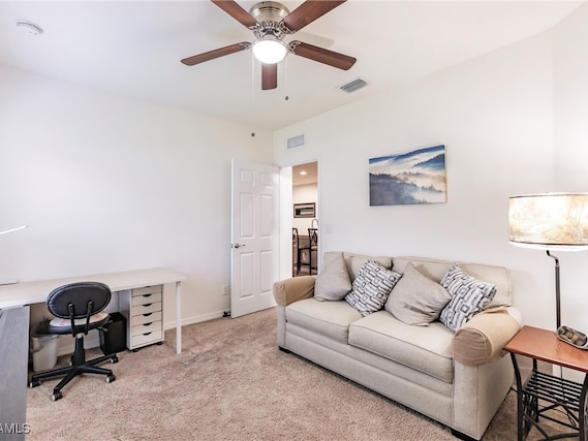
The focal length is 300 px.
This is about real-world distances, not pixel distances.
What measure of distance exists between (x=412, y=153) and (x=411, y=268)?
1.16 meters

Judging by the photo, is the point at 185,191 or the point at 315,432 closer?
the point at 315,432

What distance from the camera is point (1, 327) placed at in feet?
4.07

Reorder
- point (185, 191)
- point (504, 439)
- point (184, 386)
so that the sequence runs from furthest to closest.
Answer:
point (185, 191)
point (184, 386)
point (504, 439)

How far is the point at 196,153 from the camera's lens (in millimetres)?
3750

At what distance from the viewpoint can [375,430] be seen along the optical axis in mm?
1835

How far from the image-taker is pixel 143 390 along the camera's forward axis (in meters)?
2.24

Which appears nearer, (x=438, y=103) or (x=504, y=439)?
(x=504, y=439)

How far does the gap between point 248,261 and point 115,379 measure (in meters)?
1.99

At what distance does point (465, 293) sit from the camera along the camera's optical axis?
2.10 m

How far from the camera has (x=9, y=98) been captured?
258cm

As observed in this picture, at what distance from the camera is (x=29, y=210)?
2665 mm

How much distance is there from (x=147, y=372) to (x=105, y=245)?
1373mm

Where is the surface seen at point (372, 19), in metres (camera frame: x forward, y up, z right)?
(2.01, 1.35, 0.53)

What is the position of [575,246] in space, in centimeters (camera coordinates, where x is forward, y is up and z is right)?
(163, -14, 151)

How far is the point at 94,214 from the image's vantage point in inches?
118

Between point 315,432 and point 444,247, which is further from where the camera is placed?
point 444,247

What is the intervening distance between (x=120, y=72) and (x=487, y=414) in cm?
381

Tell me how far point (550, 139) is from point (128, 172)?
12.5 feet

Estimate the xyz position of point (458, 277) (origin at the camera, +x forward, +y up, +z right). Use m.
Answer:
(2.26, -0.43, 1.24)

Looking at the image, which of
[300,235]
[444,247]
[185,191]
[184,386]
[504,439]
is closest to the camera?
[504,439]

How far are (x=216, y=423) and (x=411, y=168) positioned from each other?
8.76 ft

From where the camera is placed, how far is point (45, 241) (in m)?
2.74
